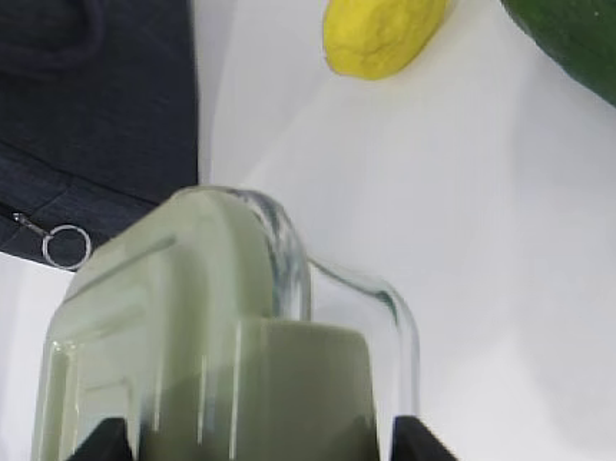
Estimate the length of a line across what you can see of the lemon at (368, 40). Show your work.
Real size ~ 5.1 cm
Endpoints: (324, 40), (429, 40)
Apparent size = 429 - 324 = 105 px
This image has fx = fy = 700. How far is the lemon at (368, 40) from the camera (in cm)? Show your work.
Depth = focal length * real size / apparent size = 700 * 5.1 / 105 = 34.0 cm
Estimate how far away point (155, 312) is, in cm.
12.0
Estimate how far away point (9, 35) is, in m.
0.39
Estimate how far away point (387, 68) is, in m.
0.35
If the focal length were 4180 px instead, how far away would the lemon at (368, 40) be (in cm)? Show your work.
Depth = focal length * real size / apparent size = 4180 * 5.1 / 105 = 203.0 cm
